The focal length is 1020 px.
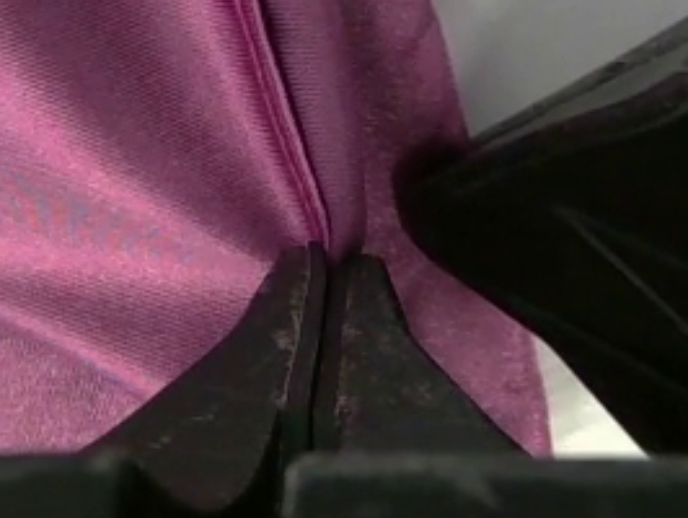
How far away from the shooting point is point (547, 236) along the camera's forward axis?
0.126 meters

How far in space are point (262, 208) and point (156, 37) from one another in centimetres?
2.9

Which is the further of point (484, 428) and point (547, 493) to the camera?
point (484, 428)

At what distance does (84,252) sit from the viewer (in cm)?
15.7

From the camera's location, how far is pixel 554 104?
141mm

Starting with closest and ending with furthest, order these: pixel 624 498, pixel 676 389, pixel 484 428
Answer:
pixel 624 498
pixel 484 428
pixel 676 389

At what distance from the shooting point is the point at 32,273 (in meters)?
0.159

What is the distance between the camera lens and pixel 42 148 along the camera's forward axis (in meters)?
0.147

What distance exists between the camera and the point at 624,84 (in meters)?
0.115

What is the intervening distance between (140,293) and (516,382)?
6.5 centimetres

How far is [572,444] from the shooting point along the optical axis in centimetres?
18.8

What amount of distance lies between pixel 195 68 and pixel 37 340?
5.4 cm

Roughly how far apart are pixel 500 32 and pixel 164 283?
0.065 metres

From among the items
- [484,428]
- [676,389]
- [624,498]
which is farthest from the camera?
[676,389]

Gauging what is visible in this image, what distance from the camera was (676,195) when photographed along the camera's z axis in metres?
0.102

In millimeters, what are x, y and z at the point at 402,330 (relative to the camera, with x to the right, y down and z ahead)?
(6, 8, 111)

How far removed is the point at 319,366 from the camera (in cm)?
10.2

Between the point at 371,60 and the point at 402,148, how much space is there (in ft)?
0.048

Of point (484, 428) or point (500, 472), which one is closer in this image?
point (500, 472)

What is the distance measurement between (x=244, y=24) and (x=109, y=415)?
7.3cm

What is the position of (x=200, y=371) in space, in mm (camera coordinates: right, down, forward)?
(-14, 11, 99)

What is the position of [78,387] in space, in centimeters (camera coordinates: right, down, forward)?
(-4.4, 2.1, 17.1)

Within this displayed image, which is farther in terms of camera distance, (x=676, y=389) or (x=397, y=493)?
(x=676, y=389)
